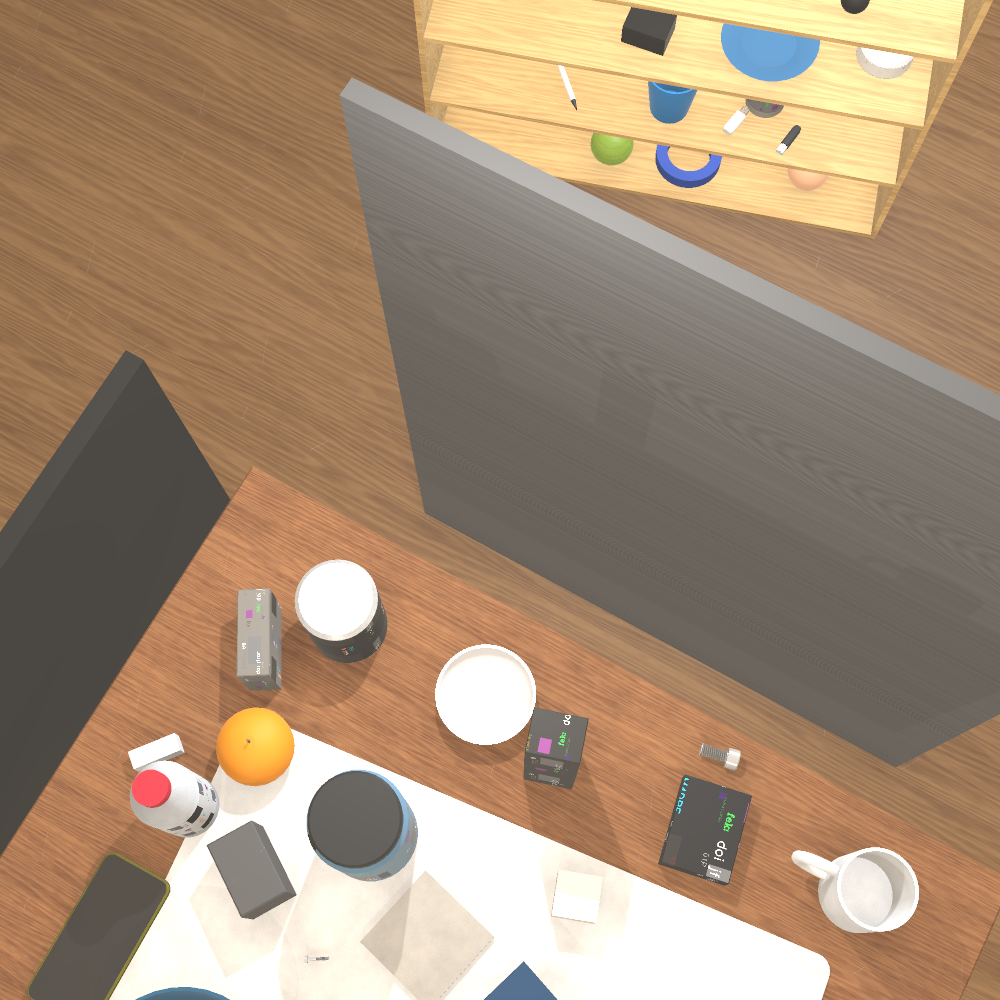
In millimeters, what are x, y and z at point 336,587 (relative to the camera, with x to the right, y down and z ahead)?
(-145, 78, 1297)

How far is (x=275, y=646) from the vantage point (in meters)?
1.35

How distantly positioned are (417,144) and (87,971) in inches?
30.69

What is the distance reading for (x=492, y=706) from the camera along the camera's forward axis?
1.37 meters

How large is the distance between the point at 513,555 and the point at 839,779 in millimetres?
607

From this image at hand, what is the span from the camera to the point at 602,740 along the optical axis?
4.473ft

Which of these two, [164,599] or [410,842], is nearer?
[410,842]

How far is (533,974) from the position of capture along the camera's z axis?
1266 mm

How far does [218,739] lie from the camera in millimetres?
1317

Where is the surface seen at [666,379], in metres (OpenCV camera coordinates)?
(0.159, -0.115, 1.394)

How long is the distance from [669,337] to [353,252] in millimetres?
1299

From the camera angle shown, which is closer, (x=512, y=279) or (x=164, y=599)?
(x=512, y=279)

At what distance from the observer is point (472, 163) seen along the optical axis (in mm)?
1210

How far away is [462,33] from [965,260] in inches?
37.07

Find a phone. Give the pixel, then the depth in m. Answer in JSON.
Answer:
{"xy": [101, 933], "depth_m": 1.306}

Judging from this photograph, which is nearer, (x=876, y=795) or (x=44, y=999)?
(x=44, y=999)

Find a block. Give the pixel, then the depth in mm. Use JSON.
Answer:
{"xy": [156, 751], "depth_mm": 1346}

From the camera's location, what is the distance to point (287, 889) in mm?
1275

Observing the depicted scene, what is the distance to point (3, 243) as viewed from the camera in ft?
8.28
